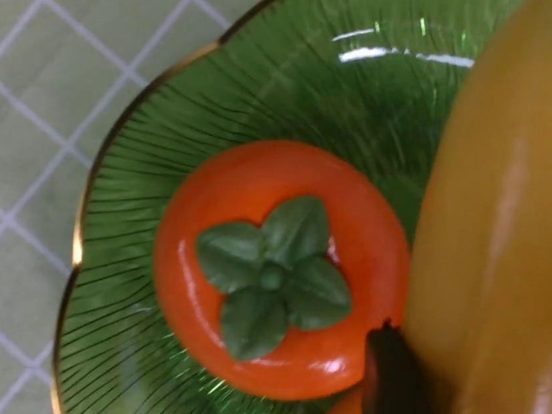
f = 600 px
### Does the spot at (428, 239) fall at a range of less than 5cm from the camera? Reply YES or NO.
NO

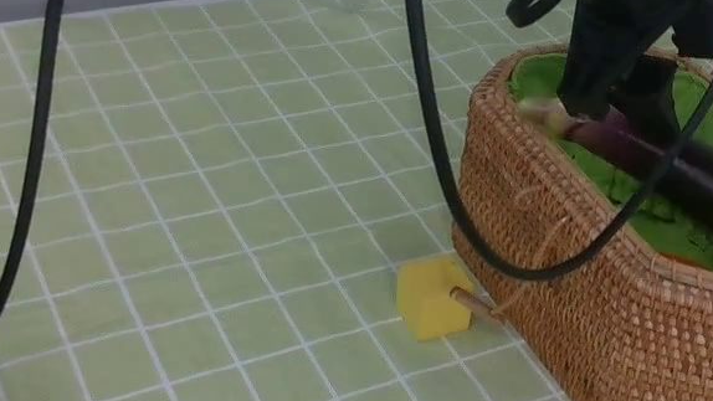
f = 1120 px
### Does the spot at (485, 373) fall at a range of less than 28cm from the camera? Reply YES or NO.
NO

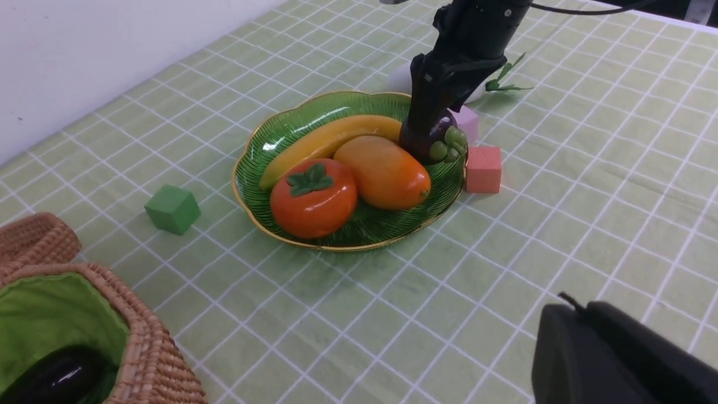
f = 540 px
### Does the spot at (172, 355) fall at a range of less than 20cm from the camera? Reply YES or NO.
NO

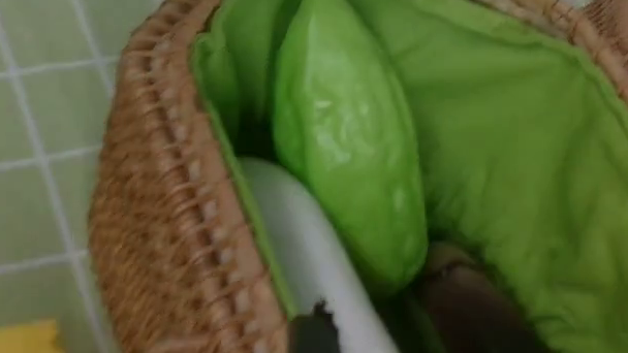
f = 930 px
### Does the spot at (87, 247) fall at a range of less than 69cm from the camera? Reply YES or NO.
YES

